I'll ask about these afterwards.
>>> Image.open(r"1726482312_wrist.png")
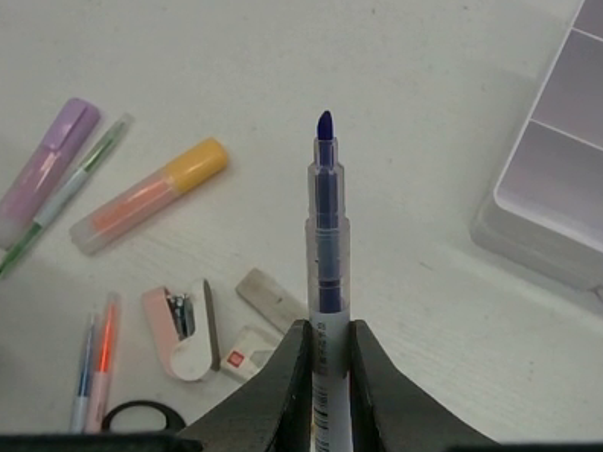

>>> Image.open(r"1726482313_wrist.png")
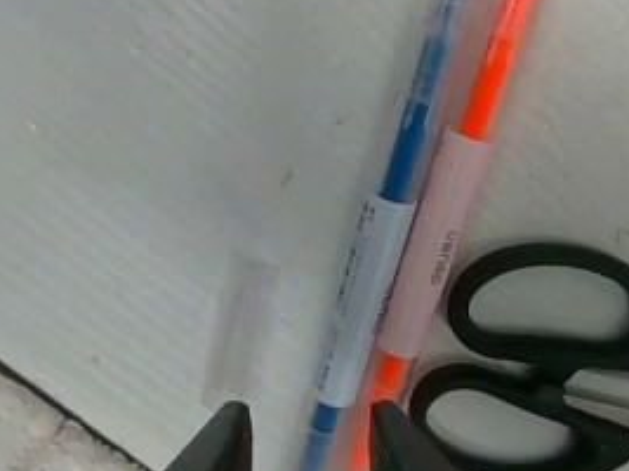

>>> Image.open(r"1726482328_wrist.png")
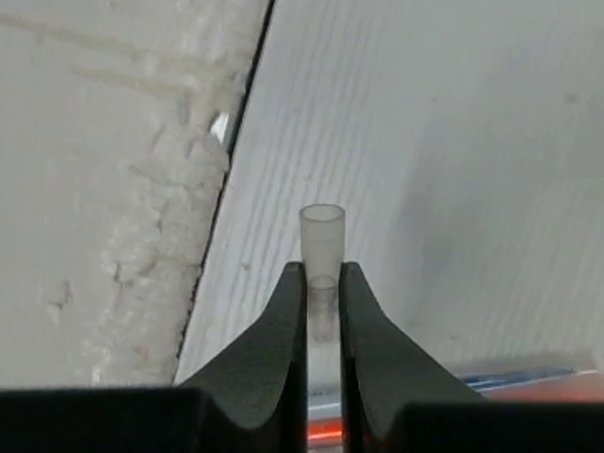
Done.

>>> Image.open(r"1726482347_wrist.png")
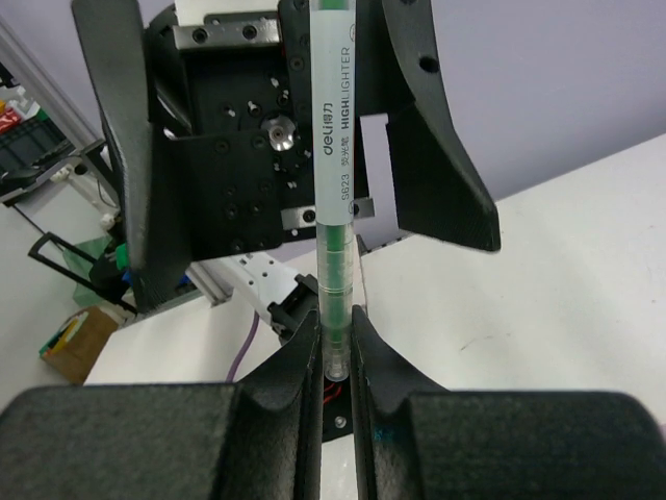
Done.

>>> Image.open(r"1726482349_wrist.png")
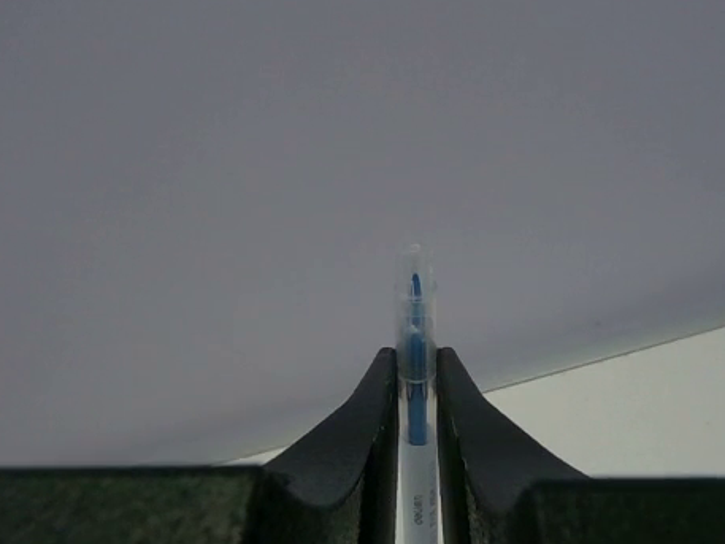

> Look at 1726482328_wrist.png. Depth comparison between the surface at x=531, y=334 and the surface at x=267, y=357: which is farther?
I think the surface at x=531, y=334.
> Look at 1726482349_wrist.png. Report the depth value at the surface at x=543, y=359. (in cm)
About 61 cm.
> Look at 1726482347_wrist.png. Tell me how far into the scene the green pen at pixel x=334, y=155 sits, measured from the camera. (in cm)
Roughly 10 cm from the viewpoint.
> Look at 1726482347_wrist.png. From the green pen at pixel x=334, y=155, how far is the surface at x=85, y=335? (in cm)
Close to 257 cm.
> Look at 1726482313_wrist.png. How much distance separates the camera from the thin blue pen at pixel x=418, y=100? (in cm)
17 cm.
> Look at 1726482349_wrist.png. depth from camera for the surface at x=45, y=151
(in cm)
50 cm or so.
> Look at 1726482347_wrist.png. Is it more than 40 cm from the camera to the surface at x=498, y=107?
Yes
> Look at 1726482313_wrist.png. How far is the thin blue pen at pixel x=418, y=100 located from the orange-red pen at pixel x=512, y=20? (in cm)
They're about 2 cm apart.
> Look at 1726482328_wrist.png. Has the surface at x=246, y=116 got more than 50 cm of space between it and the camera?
No
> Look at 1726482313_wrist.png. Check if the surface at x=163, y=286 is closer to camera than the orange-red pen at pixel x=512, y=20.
No
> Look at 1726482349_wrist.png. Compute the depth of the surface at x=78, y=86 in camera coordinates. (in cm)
It's roughly 47 cm from the lens.
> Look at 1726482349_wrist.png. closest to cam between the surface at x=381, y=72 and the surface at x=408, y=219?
The surface at x=381, y=72 is nearer.
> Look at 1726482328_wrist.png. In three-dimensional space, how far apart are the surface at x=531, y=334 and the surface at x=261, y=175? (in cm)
It's about 11 cm.
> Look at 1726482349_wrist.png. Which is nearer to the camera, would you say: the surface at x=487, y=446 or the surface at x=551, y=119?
The surface at x=487, y=446, it seems.
